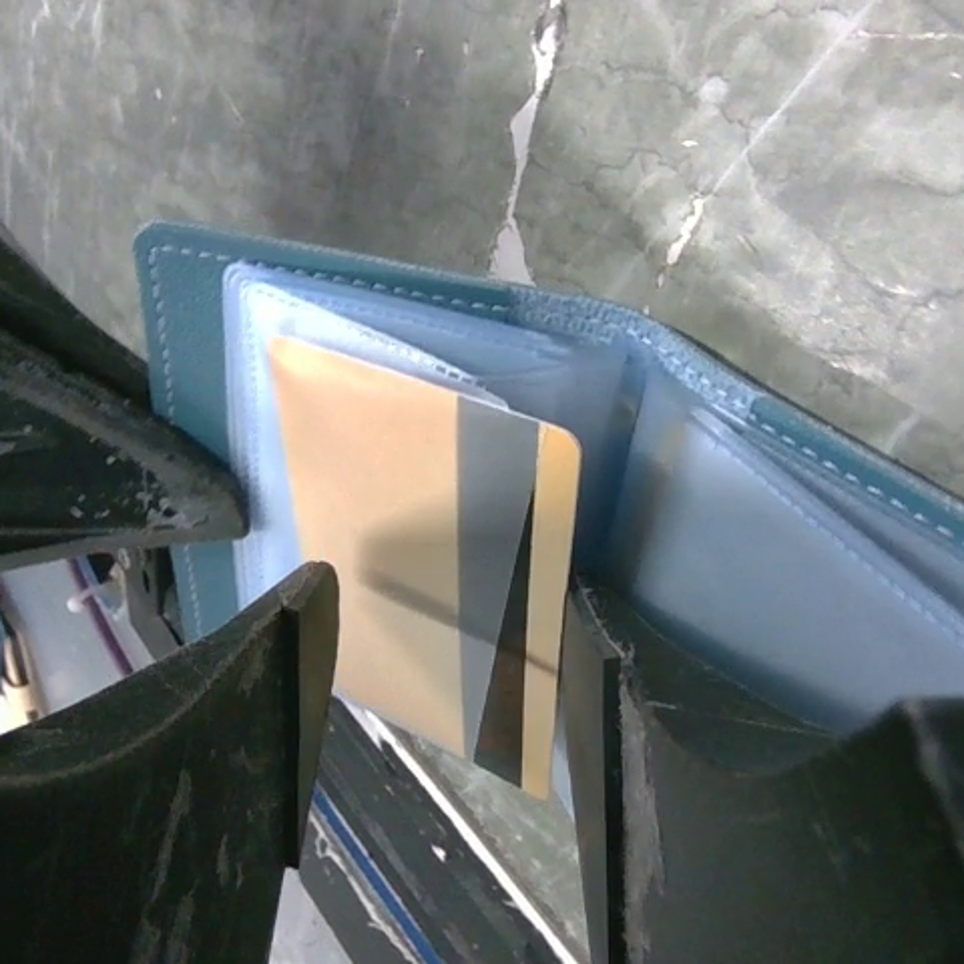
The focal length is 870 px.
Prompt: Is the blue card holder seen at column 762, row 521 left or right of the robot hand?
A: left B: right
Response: B

